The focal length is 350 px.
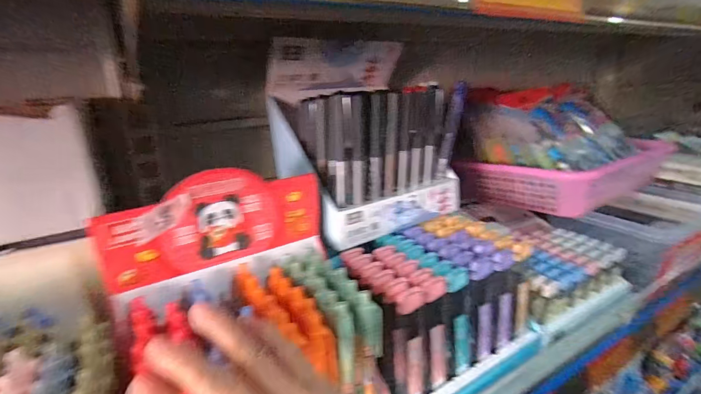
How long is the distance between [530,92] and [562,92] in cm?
9.1

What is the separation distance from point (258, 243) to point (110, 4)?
9.20 inches

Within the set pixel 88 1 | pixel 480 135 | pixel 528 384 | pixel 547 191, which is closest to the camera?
pixel 88 1

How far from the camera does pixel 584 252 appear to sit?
0.418m

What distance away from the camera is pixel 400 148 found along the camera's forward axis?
1.131ft

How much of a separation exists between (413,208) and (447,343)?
0.428 ft

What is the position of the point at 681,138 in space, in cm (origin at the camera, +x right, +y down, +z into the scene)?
(69.6, -12.3, 74.0)

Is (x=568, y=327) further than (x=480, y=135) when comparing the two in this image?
No

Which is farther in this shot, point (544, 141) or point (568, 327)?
point (544, 141)

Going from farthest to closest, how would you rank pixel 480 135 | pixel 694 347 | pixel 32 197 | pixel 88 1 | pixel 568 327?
1. pixel 694 347
2. pixel 480 135
3. pixel 568 327
4. pixel 88 1
5. pixel 32 197

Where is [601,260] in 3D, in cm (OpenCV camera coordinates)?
(28.5, 7.2, 39.9)

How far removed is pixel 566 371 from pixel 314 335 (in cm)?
29.7

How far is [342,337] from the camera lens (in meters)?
0.226

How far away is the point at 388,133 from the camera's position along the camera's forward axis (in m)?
0.328

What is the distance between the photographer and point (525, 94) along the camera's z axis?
0.515 meters

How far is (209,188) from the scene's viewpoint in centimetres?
25.4

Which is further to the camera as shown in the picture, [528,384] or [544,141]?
[544,141]

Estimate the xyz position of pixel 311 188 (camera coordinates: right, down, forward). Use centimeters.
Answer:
(-3.4, -0.7, 30.3)

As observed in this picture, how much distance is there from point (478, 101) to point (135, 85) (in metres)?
0.428

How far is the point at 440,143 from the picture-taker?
372mm

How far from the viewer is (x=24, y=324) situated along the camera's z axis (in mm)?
240

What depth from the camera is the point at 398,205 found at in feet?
1.141

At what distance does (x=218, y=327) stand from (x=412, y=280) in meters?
0.148
